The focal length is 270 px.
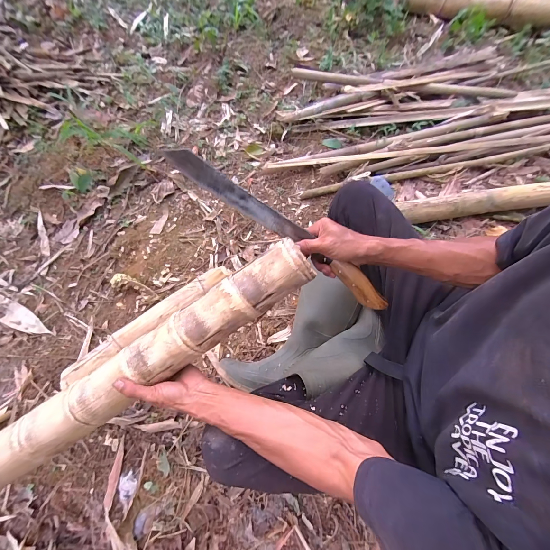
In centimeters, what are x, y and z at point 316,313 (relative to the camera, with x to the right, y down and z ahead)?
(8.9, 8.2, 57.2)

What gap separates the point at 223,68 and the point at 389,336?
1.272 m

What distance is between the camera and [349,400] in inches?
17.22

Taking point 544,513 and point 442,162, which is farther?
point 442,162

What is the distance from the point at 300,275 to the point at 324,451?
0.223 m

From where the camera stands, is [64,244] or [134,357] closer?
[134,357]

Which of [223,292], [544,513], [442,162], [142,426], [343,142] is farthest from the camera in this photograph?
[343,142]

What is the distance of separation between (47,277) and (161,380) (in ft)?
2.221

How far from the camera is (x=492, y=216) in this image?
2.447 ft

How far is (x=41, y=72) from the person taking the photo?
4.082 ft

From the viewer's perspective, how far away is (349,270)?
43.9 cm

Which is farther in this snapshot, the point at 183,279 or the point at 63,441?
the point at 183,279

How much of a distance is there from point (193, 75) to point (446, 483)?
62.09 inches

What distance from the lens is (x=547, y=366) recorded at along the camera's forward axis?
0.607 feet

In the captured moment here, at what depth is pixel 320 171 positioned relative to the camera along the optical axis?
2.779 ft

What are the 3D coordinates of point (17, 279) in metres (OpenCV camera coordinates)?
(-0.794, 0.012, 0.823)

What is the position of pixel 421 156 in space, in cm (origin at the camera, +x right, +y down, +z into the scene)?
(45.3, -36.7, 82.5)

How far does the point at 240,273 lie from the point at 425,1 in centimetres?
181.9

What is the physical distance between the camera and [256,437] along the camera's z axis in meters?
0.357

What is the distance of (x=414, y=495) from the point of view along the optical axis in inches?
8.62

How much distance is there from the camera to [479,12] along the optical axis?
3.743ft

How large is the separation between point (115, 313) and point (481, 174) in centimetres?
115.9

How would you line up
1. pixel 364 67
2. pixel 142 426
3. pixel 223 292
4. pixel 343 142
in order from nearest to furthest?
pixel 223 292 → pixel 142 426 → pixel 343 142 → pixel 364 67
